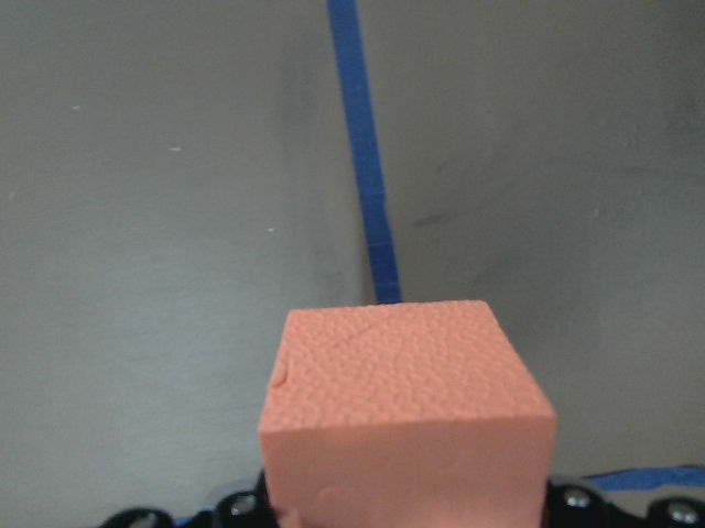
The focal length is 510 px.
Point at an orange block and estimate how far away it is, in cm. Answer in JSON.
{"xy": [408, 418], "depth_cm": 10.1}
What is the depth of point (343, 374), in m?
0.116
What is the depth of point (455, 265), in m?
0.195
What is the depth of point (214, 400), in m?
0.212
